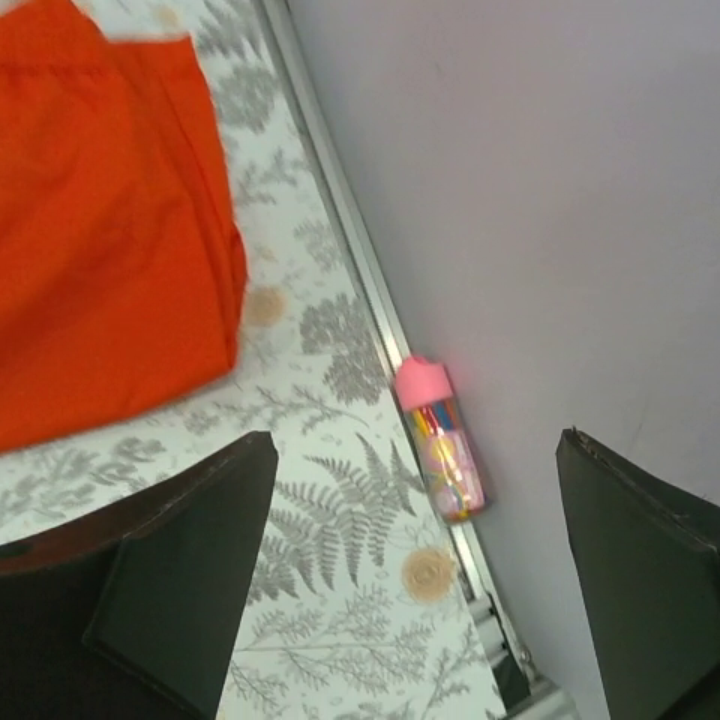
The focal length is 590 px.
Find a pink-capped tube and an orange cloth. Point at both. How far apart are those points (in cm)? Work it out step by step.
Pink-capped tube: pixel (425, 393), depth ≈ 45.2 cm
Orange cloth: pixel (95, 266), depth ≈ 37.2 cm
Gap across the image ≈ 22.7 cm
Depth gap = 45.2 - 37.2 = 8.0 cm
Distance = √(gap across the image² + depth gap²) = √(22.7² + 8.0²) = 24.1 cm
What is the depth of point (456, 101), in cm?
35.0
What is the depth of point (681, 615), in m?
0.078
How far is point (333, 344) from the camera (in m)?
0.458
